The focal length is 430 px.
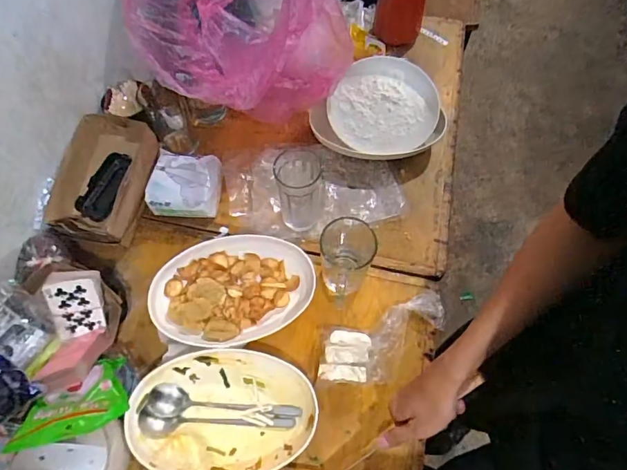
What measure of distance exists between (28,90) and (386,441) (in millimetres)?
632

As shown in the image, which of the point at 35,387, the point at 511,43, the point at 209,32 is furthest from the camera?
the point at 511,43

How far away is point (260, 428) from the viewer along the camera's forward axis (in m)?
0.577

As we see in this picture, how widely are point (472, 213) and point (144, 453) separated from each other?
127.6 centimetres

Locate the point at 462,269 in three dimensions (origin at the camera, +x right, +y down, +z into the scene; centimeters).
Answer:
(47.9, 10.8, 141.5)

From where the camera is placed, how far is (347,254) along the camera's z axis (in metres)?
0.655

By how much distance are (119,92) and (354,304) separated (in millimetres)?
512

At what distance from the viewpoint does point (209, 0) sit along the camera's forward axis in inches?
21.79

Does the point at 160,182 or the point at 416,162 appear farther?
the point at 416,162

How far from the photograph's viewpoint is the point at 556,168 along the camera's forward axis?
168.3 centimetres

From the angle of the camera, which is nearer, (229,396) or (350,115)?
(229,396)

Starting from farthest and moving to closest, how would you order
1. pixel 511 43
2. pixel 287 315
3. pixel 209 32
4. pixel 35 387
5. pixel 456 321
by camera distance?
pixel 511 43
pixel 456 321
pixel 287 315
pixel 209 32
pixel 35 387

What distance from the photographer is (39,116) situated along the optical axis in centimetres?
57.9

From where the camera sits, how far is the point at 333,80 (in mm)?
686

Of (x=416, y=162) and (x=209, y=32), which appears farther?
(x=416, y=162)

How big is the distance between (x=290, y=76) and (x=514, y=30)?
152.8 centimetres

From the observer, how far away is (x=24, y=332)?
1.727 ft

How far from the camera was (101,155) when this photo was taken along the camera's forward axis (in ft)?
2.197

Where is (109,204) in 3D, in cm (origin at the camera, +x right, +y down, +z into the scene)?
(-31.9, -4.7, 66.3)

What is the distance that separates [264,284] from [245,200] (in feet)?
0.477

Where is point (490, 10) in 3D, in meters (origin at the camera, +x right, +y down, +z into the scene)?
(0.710, -0.901, 1.705)

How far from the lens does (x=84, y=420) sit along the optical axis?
44.5 cm

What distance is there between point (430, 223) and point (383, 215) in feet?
0.250
